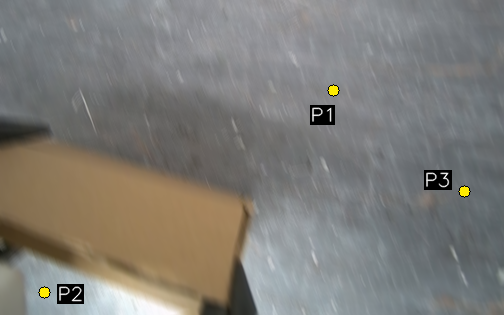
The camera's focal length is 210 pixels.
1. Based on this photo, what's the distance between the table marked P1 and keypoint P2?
Approx. 44.4 cm
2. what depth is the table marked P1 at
Approx. 30.6 cm
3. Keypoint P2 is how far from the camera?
Approx. 23.9 cm
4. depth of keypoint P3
Approx. 28.1 cm
